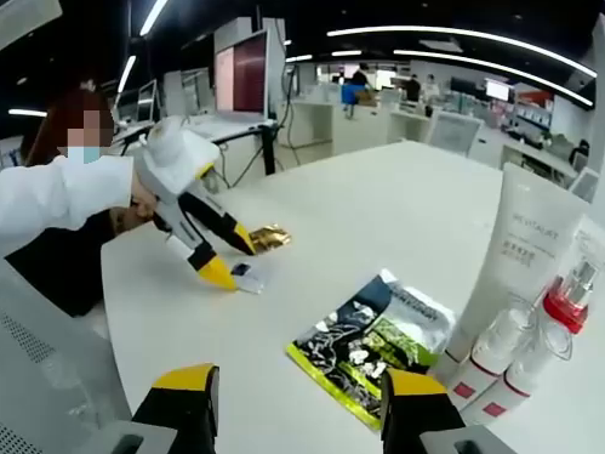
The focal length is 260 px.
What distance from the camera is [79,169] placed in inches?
7.69

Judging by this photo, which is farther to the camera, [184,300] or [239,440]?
[184,300]

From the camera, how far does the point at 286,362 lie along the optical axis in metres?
0.211

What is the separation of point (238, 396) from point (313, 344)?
0.086 meters

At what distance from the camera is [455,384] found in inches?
5.13

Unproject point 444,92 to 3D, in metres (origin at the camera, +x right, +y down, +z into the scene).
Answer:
(2.778, -2.702, 3.993)

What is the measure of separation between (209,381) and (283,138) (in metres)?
3.859

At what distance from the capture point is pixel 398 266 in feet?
1.060

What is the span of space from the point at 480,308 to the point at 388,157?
2.321 ft

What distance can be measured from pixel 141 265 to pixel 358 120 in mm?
2661

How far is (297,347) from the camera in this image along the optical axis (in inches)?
8.77

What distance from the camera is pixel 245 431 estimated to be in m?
0.151

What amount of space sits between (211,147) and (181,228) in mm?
95

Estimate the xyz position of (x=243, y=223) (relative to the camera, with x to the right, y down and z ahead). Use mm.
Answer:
(-102, -6, 434)

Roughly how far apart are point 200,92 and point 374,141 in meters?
3.440

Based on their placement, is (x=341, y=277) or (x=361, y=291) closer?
(x=361, y=291)

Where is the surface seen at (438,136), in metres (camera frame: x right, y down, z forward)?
(0.923, -0.635, 1.505)

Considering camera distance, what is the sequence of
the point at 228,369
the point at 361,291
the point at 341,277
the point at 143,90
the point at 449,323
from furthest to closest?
the point at 143,90
the point at 341,277
the point at 361,291
the point at 449,323
the point at 228,369

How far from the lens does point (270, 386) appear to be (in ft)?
0.621

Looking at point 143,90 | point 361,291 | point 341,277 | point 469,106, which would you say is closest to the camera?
point 361,291

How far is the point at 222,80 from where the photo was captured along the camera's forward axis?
0.708 metres

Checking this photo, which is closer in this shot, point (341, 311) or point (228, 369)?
point (228, 369)

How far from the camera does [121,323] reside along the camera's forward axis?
24.3 centimetres
